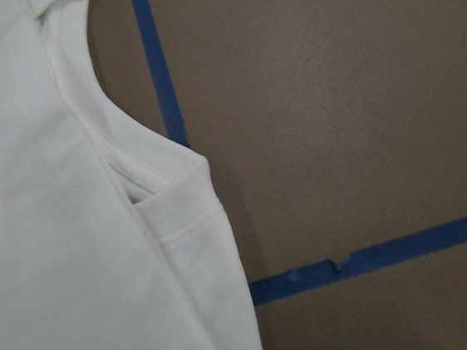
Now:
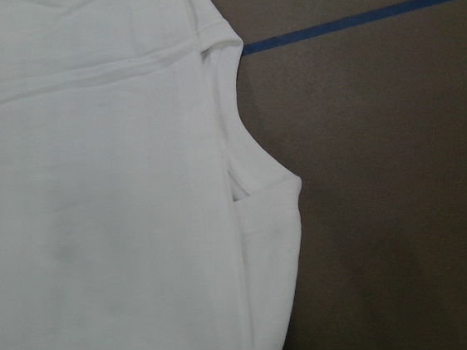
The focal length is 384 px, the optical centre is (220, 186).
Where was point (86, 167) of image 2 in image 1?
out of view
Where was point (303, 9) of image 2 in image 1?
out of view
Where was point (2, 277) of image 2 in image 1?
out of view
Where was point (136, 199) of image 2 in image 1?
out of view
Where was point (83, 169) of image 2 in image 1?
out of view
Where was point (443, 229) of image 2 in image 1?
out of view
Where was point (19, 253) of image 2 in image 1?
out of view
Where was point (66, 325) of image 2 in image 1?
out of view
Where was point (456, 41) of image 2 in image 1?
out of view
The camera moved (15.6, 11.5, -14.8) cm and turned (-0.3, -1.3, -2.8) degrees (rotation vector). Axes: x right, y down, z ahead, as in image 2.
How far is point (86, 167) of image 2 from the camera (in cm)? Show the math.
Match in image 1: out of view, so can't triangulate
Estimated depth ≈ 27.5 cm
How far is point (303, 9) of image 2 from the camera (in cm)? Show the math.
Match in image 1: out of view, so can't triangulate
Estimated depth ≈ 31.1 cm
